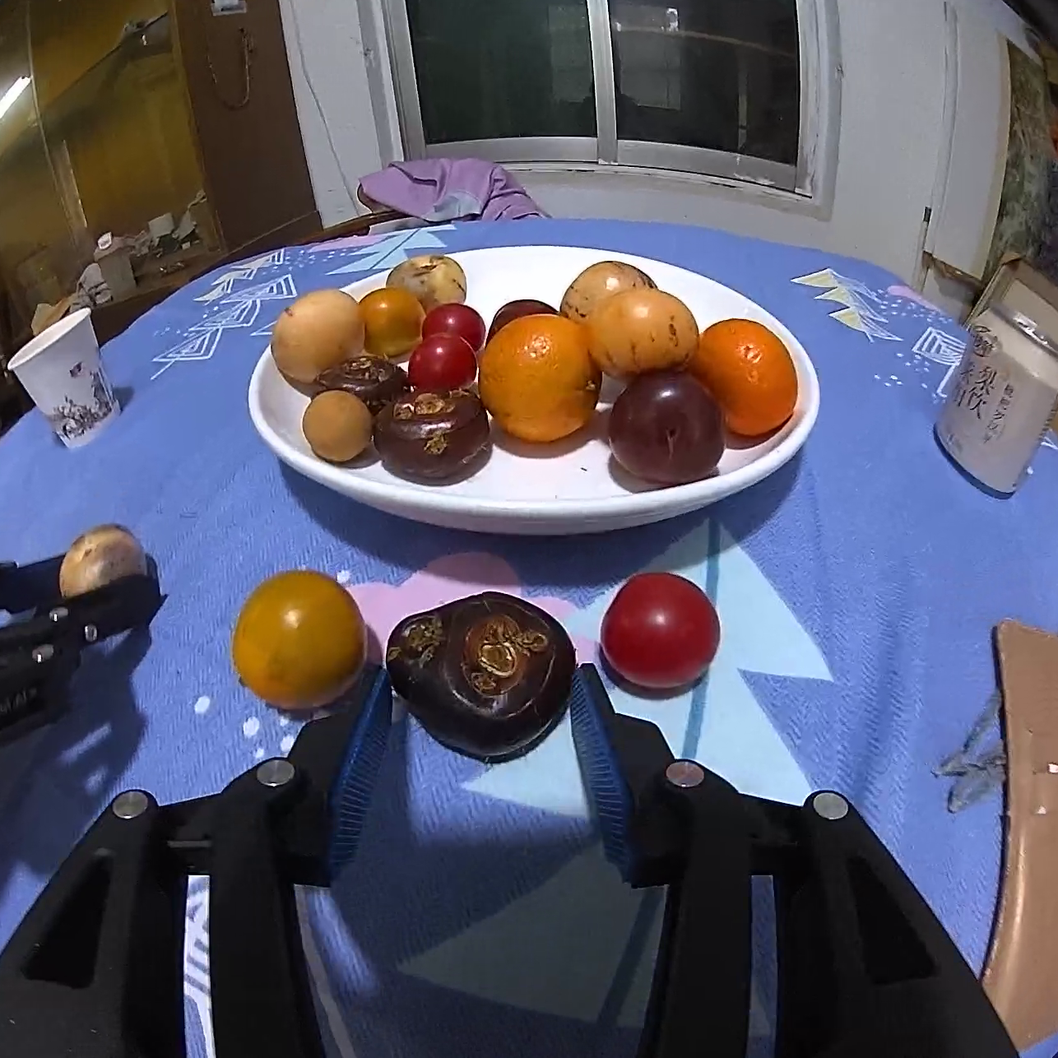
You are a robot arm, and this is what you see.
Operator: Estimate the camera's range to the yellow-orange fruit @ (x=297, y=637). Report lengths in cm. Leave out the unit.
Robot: 11.8
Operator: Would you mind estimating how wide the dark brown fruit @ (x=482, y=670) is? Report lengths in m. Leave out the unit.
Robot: 0.042
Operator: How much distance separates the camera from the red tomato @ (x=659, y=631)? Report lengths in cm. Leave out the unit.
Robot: 11.7
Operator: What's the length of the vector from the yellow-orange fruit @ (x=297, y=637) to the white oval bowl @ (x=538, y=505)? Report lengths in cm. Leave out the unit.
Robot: 6.9
